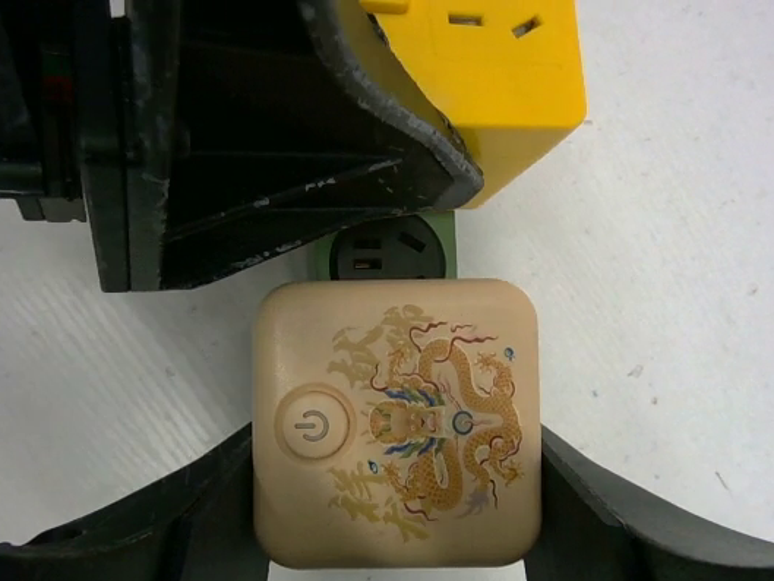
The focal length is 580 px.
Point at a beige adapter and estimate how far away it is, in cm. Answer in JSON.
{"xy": [398, 387], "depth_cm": 11.0}
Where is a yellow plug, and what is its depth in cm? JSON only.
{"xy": [496, 65], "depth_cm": 11.9}
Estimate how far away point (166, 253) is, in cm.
10.6
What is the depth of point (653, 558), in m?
0.064
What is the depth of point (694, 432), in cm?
24.2
